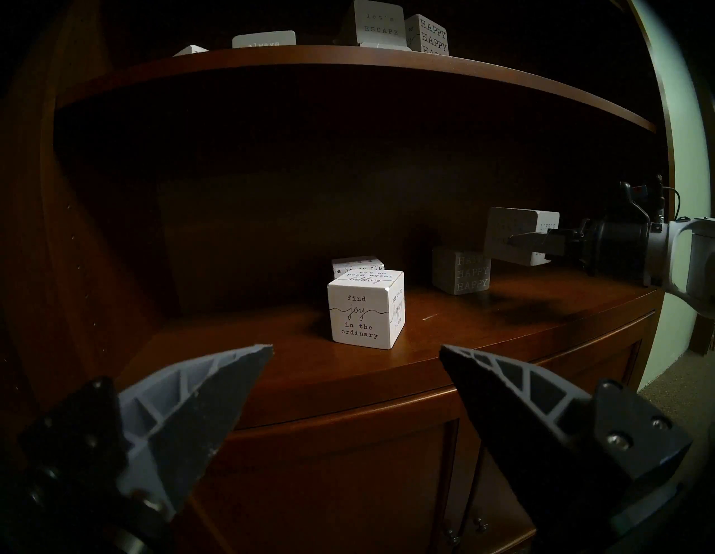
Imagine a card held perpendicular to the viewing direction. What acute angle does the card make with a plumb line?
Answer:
15°
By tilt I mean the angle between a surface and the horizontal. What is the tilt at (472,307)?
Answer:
0°
